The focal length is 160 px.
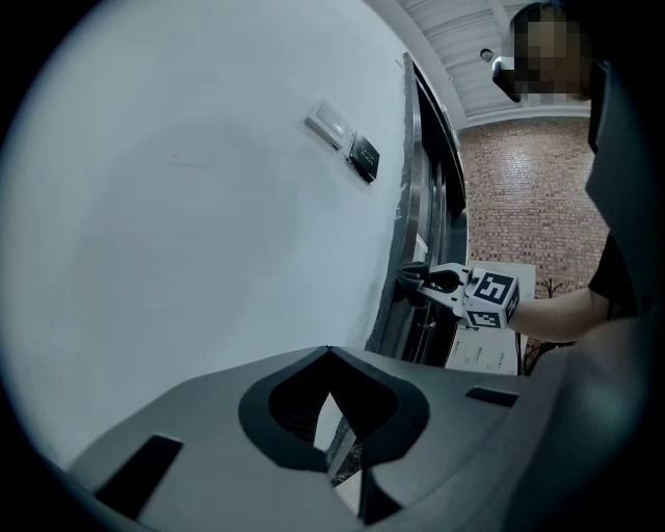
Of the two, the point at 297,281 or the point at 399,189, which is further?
the point at 399,189

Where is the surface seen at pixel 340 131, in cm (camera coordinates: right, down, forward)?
(1.3, -25.0, 25.2)

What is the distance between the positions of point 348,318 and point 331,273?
0.098 metres

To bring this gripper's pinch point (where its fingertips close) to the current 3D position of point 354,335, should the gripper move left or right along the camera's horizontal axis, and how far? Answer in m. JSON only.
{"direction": "right", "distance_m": 0.035}

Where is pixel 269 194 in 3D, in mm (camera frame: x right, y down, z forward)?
(-83, -86, 187)

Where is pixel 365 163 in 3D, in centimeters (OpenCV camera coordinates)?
(6.6, -20.3, 29.3)

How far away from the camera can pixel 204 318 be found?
14.0 centimetres

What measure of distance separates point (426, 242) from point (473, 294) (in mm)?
1064

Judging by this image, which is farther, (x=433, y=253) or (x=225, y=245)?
(x=433, y=253)

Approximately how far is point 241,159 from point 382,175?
321mm

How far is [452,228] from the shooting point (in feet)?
6.572

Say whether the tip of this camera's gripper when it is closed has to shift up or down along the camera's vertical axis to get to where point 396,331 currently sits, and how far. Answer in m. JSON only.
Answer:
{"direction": "down", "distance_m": 0.123}

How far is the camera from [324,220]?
24.7cm

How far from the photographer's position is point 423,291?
11.89 inches

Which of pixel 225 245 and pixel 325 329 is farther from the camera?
pixel 325 329

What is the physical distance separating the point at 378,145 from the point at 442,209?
135.7cm

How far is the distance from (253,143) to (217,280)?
0.179 metres

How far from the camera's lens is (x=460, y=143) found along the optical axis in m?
3.218

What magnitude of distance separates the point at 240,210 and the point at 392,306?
33.9 cm

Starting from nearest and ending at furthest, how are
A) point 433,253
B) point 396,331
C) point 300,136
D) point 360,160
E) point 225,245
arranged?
point 225,245 → point 300,136 → point 360,160 → point 396,331 → point 433,253

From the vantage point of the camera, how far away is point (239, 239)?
0.167 metres

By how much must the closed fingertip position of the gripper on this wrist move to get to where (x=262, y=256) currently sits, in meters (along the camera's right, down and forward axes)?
(-0.097, -0.059, 0.075)

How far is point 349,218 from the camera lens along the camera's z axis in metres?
0.284

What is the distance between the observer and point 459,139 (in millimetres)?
3230

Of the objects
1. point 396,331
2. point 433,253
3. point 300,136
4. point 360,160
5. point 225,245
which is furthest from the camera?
point 433,253

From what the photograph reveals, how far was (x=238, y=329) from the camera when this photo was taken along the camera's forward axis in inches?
6.46

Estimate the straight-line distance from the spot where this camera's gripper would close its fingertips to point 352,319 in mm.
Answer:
197
